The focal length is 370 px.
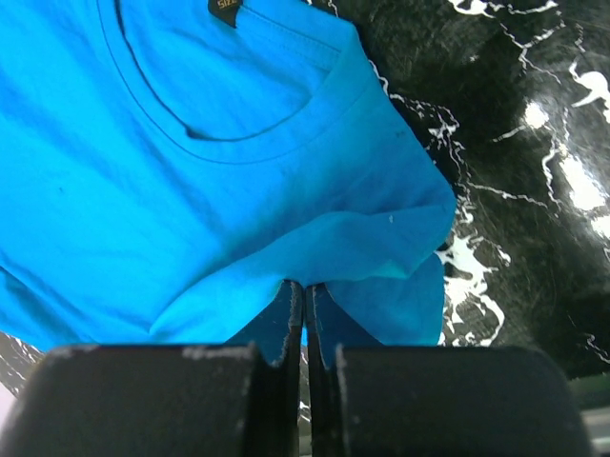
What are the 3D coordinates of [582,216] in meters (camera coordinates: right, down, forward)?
(0.125, -0.007, 0.168)

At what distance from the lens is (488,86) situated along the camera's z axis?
0.527ft

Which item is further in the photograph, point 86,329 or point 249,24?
point 86,329

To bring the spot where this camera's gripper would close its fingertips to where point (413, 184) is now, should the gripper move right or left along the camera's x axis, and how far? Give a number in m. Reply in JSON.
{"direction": "right", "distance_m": 0.055}

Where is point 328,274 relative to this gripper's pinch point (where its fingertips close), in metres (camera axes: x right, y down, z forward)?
(0.009, -0.003, -0.005)

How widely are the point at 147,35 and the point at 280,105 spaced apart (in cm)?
9.3

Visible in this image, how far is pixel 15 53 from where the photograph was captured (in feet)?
0.893

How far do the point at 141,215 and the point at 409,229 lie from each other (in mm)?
218

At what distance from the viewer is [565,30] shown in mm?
142

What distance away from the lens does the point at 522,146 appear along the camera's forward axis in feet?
0.542

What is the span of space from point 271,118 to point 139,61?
9.5 cm

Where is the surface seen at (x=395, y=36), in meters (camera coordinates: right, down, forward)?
(0.039, -0.089, 0.167)

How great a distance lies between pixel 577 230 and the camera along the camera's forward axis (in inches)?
6.74

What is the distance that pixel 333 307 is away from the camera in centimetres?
10.4

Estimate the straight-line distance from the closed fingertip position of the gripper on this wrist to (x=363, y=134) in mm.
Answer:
86

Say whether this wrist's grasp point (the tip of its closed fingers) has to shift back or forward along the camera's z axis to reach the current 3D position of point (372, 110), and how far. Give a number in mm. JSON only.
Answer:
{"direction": "forward", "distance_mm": 35}

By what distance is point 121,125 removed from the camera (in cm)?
26.3

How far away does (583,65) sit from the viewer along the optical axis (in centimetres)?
14.4

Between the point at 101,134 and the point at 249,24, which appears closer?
the point at 249,24

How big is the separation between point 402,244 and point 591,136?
89 millimetres

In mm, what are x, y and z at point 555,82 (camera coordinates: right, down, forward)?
(100, -61, 150)

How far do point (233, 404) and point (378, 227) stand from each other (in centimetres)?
15.7

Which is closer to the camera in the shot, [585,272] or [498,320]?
[585,272]

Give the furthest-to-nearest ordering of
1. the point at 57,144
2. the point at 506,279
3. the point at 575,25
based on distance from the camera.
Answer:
1. the point at 57,144
2. the point at 506,279
3. the point at 575,25

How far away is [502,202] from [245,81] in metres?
0.148

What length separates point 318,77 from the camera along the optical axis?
0.188m

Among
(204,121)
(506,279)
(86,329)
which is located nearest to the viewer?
(506,279)
